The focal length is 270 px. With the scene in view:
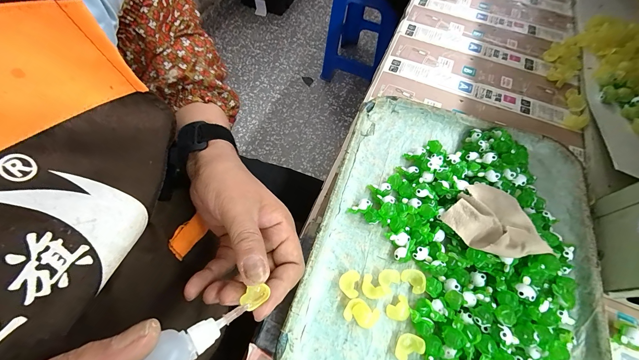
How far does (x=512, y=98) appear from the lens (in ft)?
1.305

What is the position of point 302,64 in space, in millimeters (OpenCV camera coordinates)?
(-99, -657, 1549)

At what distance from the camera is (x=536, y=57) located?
442 mm

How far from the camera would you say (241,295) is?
19.9cm

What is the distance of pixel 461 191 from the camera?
282mm

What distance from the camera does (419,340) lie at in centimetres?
23.1

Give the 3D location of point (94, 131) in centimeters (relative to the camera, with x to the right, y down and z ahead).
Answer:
(-14.7, -3.1, 17.7)

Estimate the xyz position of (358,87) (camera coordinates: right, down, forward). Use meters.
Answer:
(0.208, -0.498, 1.465)

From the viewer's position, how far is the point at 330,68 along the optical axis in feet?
4.793

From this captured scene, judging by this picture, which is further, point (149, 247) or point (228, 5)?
point (228, 5)

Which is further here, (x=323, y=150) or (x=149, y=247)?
(x=323, y=150)

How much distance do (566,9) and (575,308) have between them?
572 millimetres

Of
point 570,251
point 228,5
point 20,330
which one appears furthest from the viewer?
point 228,5

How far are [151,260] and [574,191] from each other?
0.443m

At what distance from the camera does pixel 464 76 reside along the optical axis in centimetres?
41.5

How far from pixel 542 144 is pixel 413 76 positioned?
0.625 ft

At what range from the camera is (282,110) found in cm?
135.6

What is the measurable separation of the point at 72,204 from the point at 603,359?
0.417 metres

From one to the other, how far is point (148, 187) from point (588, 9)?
76.3 cm

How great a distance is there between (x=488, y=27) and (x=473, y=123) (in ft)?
0.886

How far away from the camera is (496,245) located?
24.0 centimetres

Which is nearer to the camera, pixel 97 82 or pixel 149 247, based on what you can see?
pixel 97 82

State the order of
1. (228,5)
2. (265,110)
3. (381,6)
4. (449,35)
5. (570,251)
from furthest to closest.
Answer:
1. (228,5)
2. (265,110)
3. (381,6)
4. (449,35)
5. (570,251)
